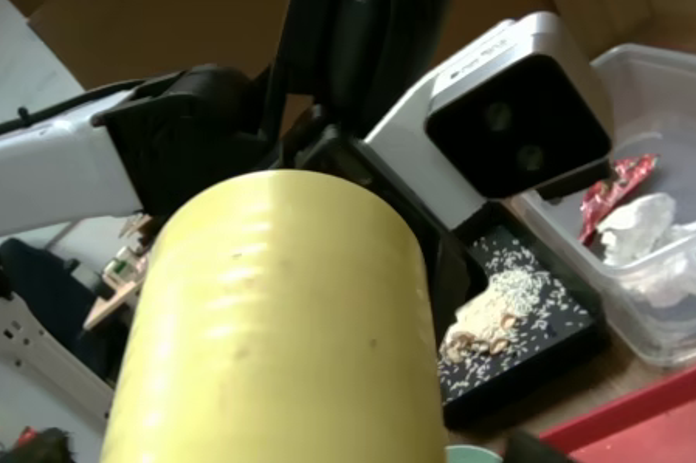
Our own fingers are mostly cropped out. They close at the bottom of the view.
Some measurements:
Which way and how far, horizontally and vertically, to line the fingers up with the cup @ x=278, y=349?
1mm left; 25mm up

